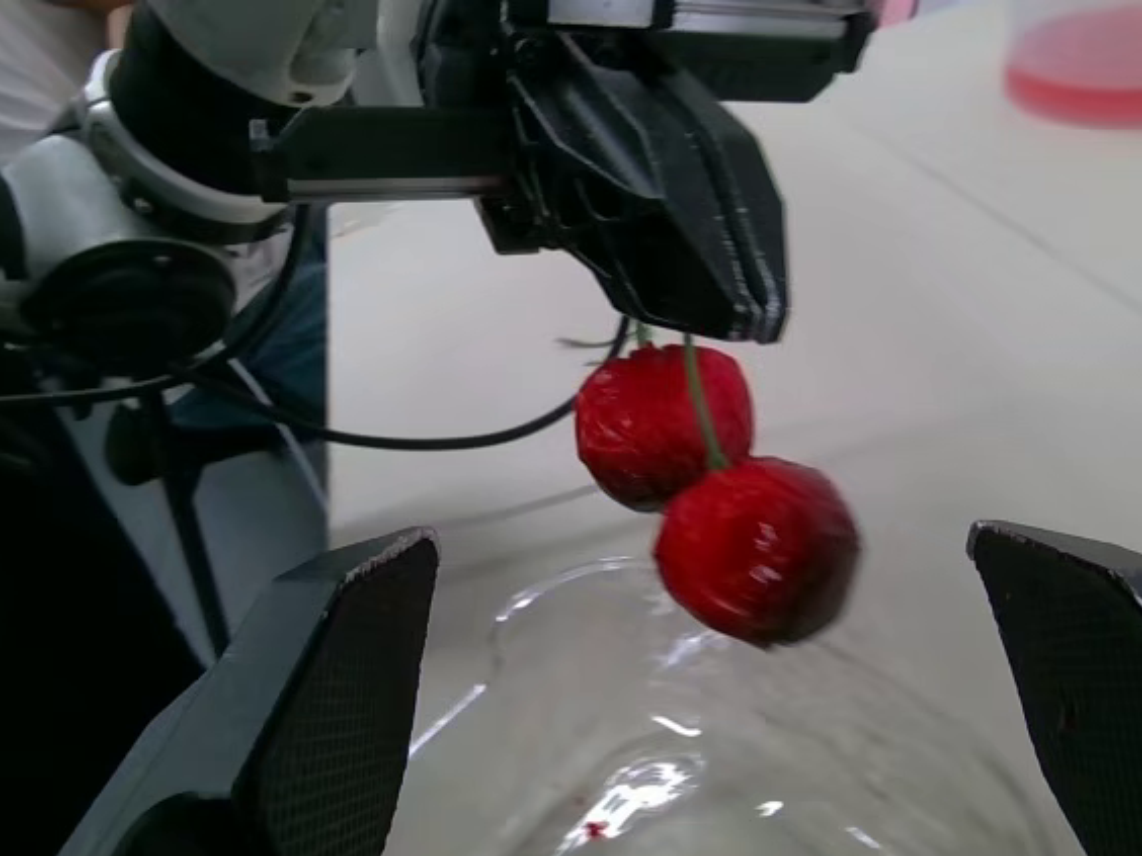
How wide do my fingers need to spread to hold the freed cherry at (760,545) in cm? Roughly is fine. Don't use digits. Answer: Three centimetres.
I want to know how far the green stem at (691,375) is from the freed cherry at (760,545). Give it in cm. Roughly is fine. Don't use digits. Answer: Three centimetres.
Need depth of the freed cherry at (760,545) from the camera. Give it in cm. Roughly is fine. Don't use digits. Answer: Ten centimetres.
